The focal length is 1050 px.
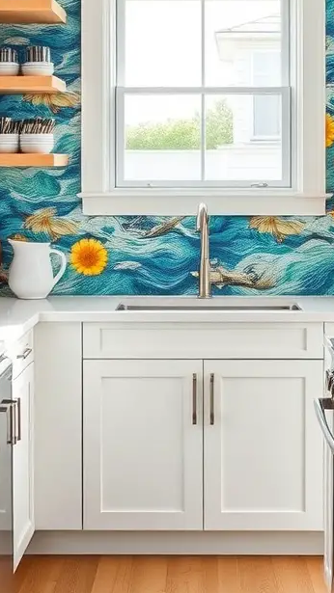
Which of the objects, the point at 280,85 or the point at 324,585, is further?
the point at 280,85

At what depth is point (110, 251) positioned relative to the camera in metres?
4.37

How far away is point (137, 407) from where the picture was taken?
3905 mm

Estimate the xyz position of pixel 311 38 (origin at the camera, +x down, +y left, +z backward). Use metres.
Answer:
(-1.06, -0.59, -4.24)

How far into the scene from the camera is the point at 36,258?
164 inches

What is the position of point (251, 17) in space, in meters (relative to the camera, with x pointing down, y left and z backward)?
(-1.17, -0.36, -4.36)

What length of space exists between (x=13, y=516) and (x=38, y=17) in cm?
195

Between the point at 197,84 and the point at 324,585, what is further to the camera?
the point at 197,84

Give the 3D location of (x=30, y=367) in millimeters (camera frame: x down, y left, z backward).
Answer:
(255, 490, -3805)

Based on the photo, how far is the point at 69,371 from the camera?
3.90 m

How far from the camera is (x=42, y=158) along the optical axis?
4025mm

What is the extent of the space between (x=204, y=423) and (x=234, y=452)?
0.15 meters

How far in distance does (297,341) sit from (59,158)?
3.83ft

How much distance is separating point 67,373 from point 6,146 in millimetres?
921

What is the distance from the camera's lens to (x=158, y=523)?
3930mm

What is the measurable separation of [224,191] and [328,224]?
45 cm

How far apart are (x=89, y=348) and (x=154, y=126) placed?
3.52 feet

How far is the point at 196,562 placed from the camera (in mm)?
3960

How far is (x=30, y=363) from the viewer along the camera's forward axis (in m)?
3.80

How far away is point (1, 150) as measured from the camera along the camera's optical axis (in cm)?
408
